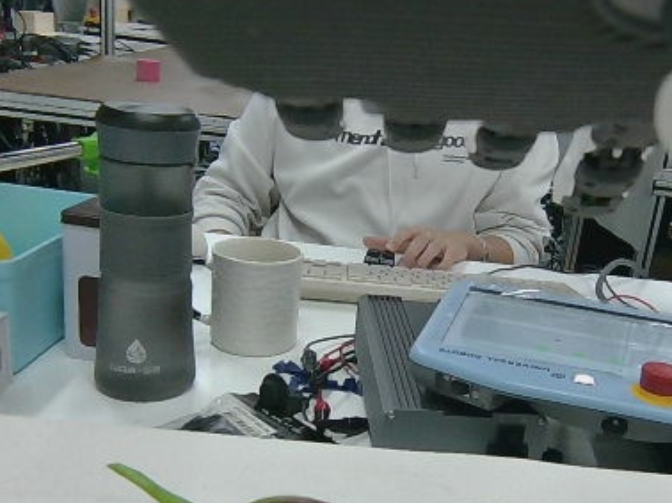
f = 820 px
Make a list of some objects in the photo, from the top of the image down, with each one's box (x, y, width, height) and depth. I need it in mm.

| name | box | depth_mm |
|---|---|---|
| dark gray bottle | [94, 103, 105, 299] | 653 |
| white mug | [210, 236, 92, 119] | 744 |
| white keyboard | [300, 259, 280, 43] | 933 |

